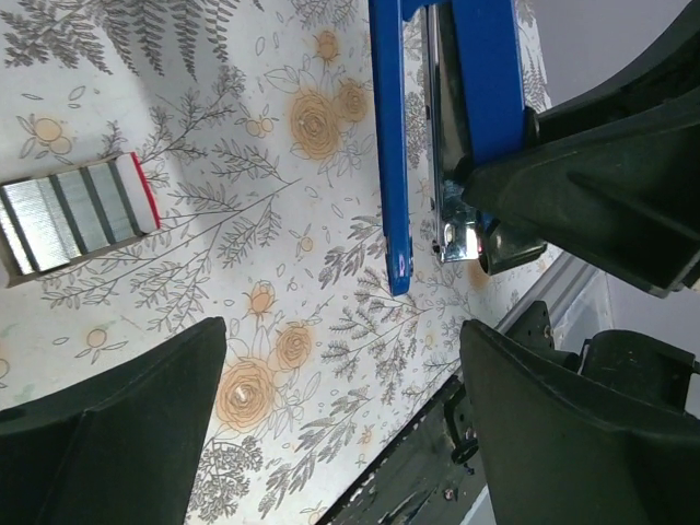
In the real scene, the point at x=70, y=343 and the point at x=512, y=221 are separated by 19 centimeters, point to point.
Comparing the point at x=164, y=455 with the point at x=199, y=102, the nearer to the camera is the point at x=164, y=455.
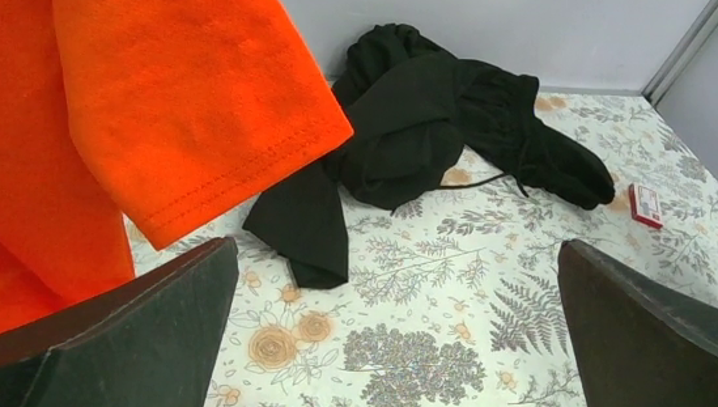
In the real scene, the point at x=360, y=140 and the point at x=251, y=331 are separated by 21 centimeters, point to point.
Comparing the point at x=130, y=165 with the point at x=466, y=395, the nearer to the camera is the point at x=130, y=165.
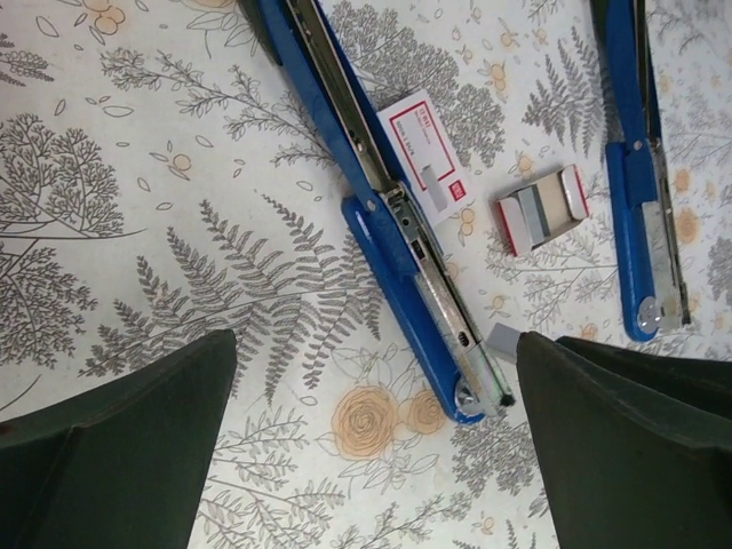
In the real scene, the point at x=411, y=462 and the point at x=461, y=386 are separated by 5 centimeters, point to point.
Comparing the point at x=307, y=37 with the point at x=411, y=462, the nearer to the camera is the point at x=307, y=37.
